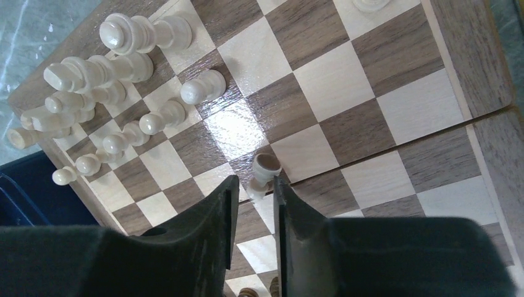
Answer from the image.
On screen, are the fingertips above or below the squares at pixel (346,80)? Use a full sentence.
The fingertips appear below the squares at pixel (346,80) in the frame.
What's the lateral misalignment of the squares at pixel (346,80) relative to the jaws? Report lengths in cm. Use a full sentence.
For the fingers to line up with the squares at pixel (346,80), the hand should shift 4.4 cm right.
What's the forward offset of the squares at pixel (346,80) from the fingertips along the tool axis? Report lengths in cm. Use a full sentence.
For the fingertips to be even with the squares at pixel (346,80), the arm must advance 2.7 cm.
